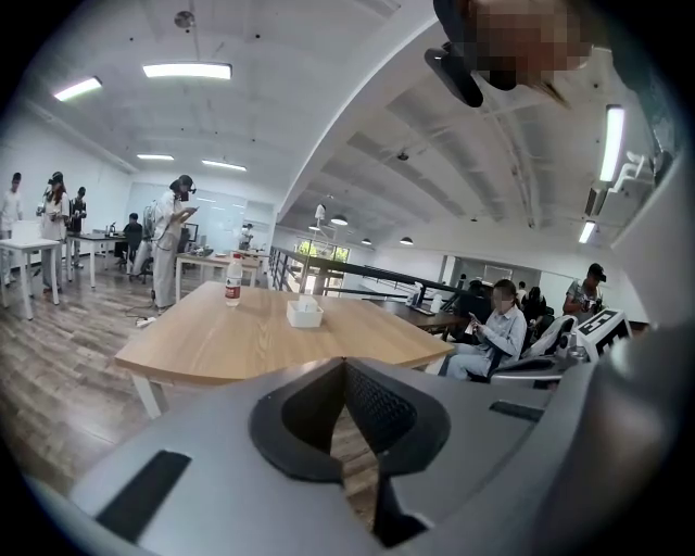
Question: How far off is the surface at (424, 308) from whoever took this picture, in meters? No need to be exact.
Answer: I'd estimate 1.50 m.

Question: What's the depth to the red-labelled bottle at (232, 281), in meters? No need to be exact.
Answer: I'd estimate 0.60 m.

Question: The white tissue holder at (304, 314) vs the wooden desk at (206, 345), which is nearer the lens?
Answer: The wooden desk is nearer the lens.

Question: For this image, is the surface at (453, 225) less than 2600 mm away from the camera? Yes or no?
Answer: No

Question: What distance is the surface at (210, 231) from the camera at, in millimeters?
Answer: The camera is 3902 mm from the surface at (210, 231).

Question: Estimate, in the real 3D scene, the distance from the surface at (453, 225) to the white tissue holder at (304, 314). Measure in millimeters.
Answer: ~6553 mm

